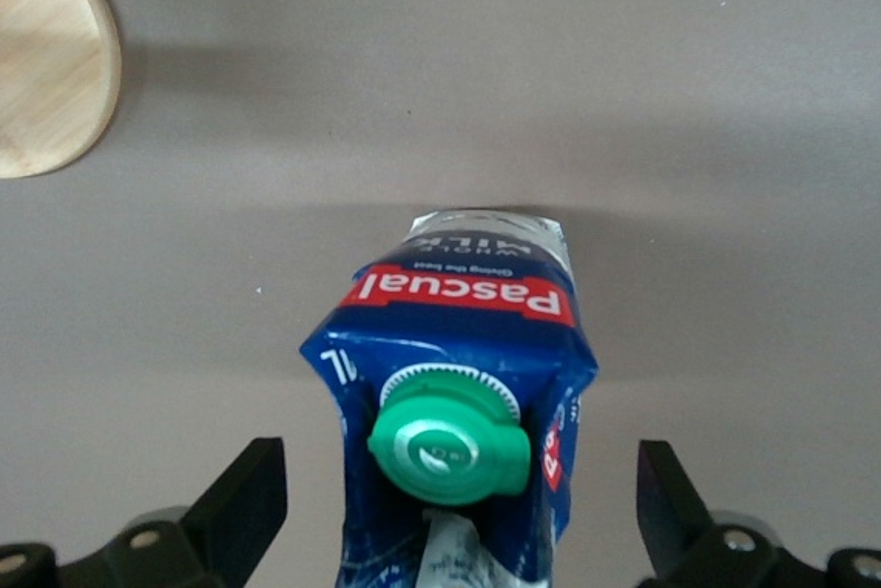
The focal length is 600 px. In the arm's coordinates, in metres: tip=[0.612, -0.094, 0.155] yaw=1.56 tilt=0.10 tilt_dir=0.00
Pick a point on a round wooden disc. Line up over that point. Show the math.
Round wooden disc: pixel (59, 45)
Spot straight below the gripper: (461, 475)
Offset right in the image: about -0.196 m
Offset up in the image: about 0.138 m
Image right, in the arm's axes = (cos(yaw), sin(yaw)) = (cos(1.56), sin(1.56)) = (0.011, 1.000)
Image up, in the arm's axes = (-sin(yaw), cos(yaw)) = (-1.000, 0.011)
Move = offset right * image right + offset up * image up = -0.196 * (0.011, 1.000) + 0.138 * (-1.000, 0.011) = (-0.140, -0.194) m
Goal = tip + move = (0.612, -0.094) + (-0.140, -0.194) = (0.472, -0.288) m
Distance to move = sqrt((-0.140)^2 + (-0.194)^2) = 0.239 m
Already lined up (within 0.02 m)? 0.239 >= 0.02, so no
